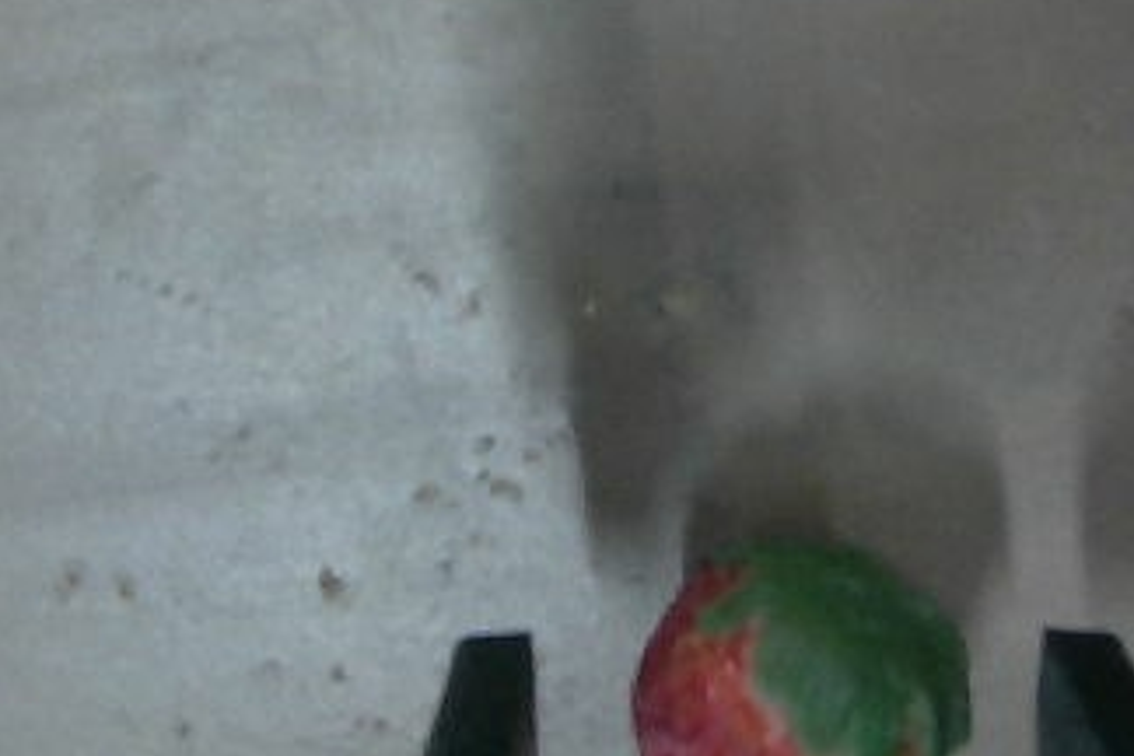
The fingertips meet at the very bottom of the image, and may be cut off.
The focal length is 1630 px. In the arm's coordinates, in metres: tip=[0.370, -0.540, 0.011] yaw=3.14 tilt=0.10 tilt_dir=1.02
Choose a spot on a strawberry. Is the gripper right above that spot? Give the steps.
Strawberry: pixel (803, 684)
Going straight down, the gripper lands at: (786, 733)
Error right in the picture ≈ 0.001 m
Error up in the picture ≈ 0.010 m
Picture right, in the arm's axes = (cos(yaw), sin(yaw)) = (cos(3.14), sin(3.14)) = (-1.000, 0.002)
Picture up, in the arm's axes = (-sin(yaw), cos(yaw)) = (-0.002, -1.000)
Move = error right * picture right + error up * picture up = 0.001 * (-1.000, 0.002) + 0.010 * (-0.002, -1.000) = (-0.001, -0.010) m
Target = tip + move = (0.370, -0.540) + (-0.001, -0.010) = (0.369, -0.550) m
Distance to move = sqrt((-0.001)^2 + (-0.010)^2) = 0.010 m
Lined up (within 0.02 m)? 0.010 < 0.02, so yes
